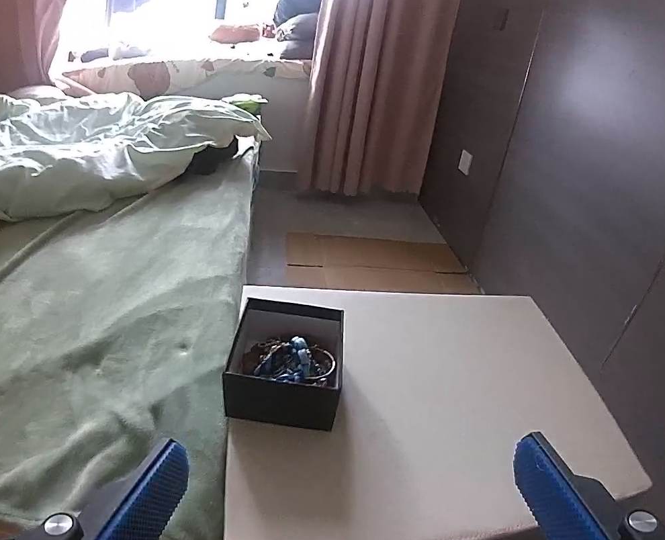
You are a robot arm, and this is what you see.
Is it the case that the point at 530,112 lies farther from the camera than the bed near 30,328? Yes
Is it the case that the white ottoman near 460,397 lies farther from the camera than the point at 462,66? No
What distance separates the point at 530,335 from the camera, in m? 0.531 m
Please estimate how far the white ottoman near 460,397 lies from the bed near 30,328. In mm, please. 532 mm
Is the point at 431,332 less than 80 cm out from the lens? Yes
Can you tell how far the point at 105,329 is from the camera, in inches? 17.2 in
